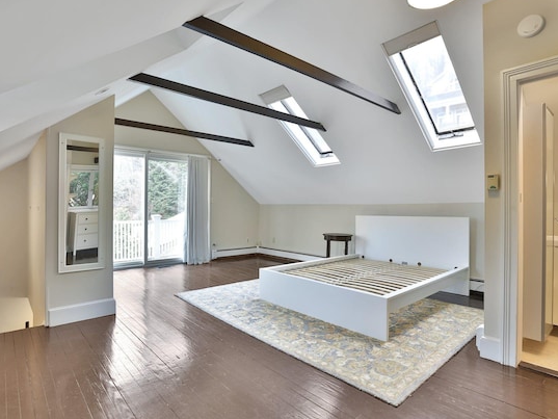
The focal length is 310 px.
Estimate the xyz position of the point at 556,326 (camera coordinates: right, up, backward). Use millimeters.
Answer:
(2783, -1182, -3248)

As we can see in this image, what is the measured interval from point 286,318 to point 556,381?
2129 millimetres

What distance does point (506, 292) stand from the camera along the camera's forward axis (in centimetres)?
238

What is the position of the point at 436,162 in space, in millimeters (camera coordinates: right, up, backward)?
(2085, 621, -4202)

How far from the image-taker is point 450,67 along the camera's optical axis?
332cm

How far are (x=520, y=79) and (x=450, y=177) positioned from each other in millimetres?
2132

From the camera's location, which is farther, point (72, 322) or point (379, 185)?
point (379, 185)

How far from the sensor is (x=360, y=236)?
18.1 ft

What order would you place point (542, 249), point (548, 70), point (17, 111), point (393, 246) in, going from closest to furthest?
1. point (17, 111)
2. point (548, 70)
3. point (542, 249)
4. point (393, 246)

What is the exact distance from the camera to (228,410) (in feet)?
5.96

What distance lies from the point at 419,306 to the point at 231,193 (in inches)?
188

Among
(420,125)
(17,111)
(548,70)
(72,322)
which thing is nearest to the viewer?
(17,111)

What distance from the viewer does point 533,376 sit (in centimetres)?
225

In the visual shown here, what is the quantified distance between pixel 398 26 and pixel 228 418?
3.47 meters

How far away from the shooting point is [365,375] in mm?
2196

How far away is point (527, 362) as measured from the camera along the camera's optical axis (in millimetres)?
2447

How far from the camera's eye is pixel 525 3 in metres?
2.26

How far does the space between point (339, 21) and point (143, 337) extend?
3639mm

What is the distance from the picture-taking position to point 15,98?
164 cm

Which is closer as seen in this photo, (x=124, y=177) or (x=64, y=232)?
(x=64, y=232)

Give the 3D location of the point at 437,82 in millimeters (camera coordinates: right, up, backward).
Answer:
(1754, 1407, -3512)

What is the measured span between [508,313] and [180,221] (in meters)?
5.68

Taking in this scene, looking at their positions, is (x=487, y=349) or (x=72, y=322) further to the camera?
(x=72, y=322)
